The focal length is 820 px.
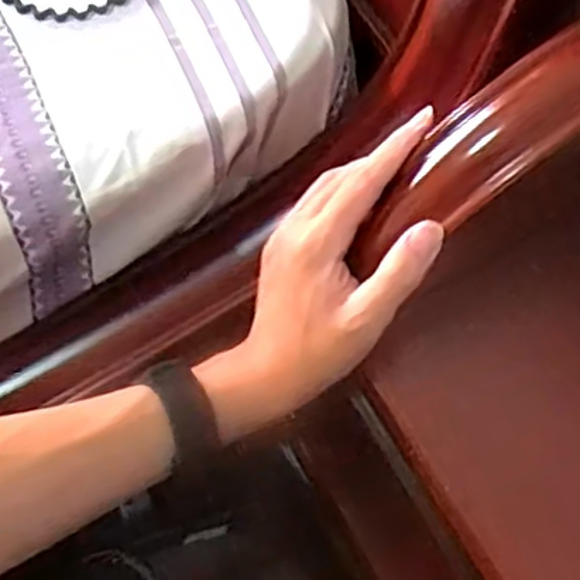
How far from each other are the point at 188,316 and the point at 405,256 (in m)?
0.190

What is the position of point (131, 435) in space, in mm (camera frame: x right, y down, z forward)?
(-74, 68, 383)

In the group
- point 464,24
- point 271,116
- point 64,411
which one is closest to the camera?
point 64,411

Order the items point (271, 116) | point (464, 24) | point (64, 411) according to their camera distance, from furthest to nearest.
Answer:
point (271, 116) > point (464, 24) > point (64, 411)

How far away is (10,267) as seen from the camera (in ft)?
1.555

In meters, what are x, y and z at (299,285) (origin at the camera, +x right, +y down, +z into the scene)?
(0.005, -0.002, 0.425)

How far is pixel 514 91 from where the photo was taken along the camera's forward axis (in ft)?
1.302

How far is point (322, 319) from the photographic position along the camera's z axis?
418mm

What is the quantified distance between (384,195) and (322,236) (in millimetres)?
39

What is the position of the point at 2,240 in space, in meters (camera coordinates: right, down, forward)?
(-0.162, -0.028, 0.459)

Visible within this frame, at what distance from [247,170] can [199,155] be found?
0.068m

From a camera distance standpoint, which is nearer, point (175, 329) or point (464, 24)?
point (464, 24)

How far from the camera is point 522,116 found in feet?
1.314

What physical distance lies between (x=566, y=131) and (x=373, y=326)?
131 mm

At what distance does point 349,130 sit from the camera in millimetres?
532

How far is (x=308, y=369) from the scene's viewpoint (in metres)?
0.418

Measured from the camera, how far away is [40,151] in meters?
0.462

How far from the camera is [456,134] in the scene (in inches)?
15.96

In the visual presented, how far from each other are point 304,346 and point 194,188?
139 mm

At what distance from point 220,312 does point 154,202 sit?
3.43 inches

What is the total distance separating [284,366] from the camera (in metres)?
0.419

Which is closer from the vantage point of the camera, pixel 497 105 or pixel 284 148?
pixel 497 105
